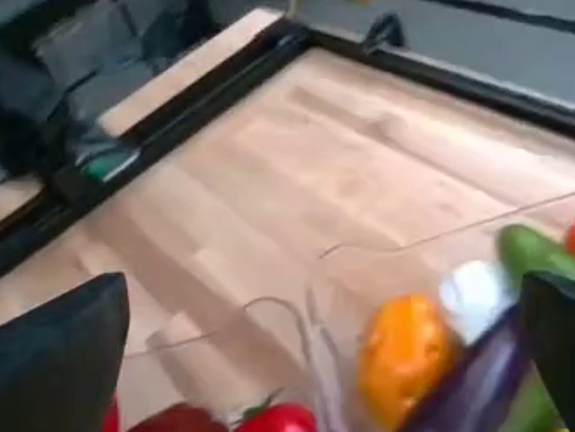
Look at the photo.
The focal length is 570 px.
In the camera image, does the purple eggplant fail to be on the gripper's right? No
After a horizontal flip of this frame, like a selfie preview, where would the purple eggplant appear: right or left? Left
